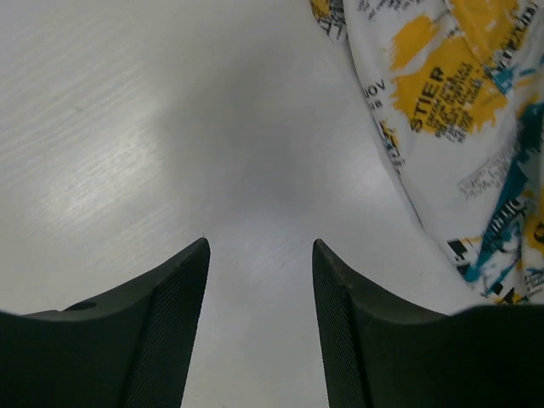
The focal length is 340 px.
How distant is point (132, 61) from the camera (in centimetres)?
19.0

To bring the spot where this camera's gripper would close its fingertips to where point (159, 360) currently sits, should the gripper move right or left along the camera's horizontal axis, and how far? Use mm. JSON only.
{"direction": "left", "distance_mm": 23}

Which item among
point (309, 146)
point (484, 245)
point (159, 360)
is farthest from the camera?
point (484, 245)

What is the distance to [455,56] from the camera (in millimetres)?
204

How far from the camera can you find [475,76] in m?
0.21

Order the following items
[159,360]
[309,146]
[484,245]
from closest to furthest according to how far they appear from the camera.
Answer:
[159,360] < [309,146] < [484,245]

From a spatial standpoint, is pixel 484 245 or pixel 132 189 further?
pixel 484 245

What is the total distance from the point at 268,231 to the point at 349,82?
0.12m

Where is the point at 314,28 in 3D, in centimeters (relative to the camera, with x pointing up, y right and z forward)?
(11.1, 2.6, 20.6)

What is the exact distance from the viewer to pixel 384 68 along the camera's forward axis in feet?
0.68

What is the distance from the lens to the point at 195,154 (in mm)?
212

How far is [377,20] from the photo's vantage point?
19.9cm

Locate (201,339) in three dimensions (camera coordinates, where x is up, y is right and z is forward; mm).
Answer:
(-100, -53, 250)

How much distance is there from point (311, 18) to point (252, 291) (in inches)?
7.40

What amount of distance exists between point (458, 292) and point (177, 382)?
274mm

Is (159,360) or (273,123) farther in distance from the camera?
(273,123)

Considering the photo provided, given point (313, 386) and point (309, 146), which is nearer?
point (309, 146)

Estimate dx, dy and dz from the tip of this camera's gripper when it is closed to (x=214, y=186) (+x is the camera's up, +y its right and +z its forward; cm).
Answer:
(3.0, -3.2, 7.1)

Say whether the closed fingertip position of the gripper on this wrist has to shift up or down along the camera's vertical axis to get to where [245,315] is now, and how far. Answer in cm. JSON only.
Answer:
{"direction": "down", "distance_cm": 6.6}

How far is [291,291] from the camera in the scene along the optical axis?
0.837 feet

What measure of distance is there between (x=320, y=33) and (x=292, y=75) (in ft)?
0.10

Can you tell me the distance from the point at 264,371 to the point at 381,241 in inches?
5.53

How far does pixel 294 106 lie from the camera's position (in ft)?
0.71

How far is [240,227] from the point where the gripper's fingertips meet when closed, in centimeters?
8.4

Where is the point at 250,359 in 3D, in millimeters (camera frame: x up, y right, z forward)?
(-121, -17, 264)

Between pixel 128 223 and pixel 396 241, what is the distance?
0.649 ft

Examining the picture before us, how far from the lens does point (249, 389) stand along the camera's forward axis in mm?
273
